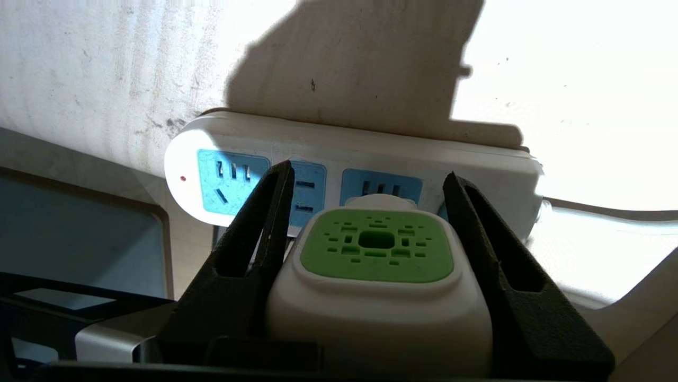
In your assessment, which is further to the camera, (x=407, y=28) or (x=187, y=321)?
(x=407, y=28)

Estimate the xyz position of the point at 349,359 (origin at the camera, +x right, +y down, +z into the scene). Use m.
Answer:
(0.002, 0.033, 0.067)

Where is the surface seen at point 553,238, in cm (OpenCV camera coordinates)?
(12.4, 2.8, 19.9)

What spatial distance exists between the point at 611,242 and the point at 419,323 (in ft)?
0.64

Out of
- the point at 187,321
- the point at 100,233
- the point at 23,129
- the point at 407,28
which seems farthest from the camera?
the point at 100,233

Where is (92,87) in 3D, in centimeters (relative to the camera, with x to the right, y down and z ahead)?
(-14.4, -6.0, 19.7)

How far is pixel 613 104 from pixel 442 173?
9.1cm

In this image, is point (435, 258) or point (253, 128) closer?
point (435, 258)

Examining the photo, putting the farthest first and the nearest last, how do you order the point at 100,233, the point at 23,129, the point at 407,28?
the point at 100,233
the point at 23,129
the point at 407,28

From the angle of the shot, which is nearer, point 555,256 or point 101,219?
point 555,256

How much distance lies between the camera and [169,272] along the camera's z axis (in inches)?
52.12

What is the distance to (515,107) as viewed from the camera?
170 millimetres

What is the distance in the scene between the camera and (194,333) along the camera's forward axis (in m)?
0.06

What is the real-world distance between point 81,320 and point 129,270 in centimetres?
92.5

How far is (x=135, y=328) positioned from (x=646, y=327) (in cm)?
159.9

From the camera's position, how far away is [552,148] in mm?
178

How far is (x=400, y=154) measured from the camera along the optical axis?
160 mm

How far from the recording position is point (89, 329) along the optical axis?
30.7 cm

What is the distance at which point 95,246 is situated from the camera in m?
1.05

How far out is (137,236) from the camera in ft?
3.69

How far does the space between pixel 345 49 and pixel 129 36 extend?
116mm

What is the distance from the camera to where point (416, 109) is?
17.7 centimetres

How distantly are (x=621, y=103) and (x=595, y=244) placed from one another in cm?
8.4
